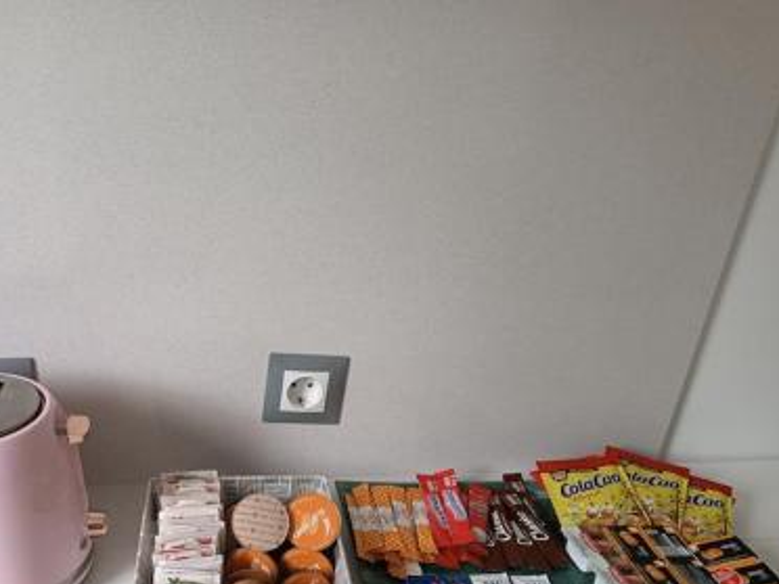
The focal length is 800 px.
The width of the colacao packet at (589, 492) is 7.4 cm.
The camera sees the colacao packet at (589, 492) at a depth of 82.3 cm.
